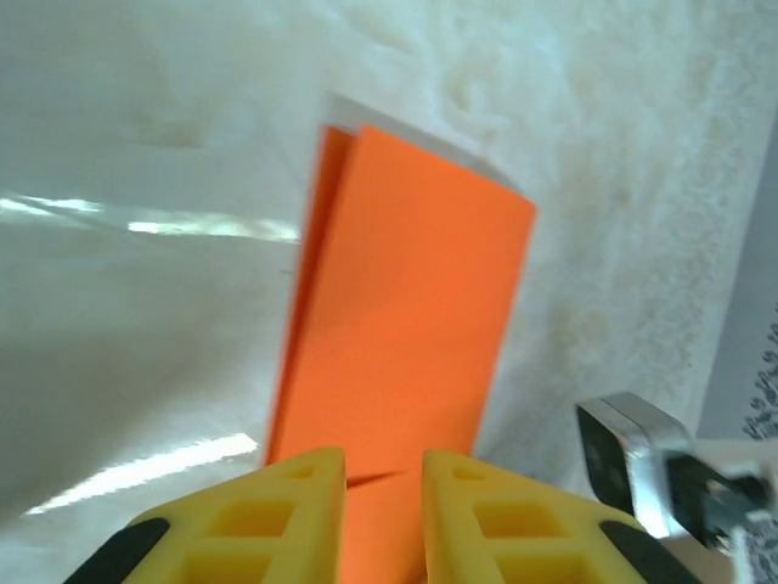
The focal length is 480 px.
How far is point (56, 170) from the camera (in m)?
0.077
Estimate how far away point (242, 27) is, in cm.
9.3
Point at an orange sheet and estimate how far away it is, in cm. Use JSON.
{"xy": [415, 250], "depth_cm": 13.8}
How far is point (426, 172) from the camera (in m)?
0.134
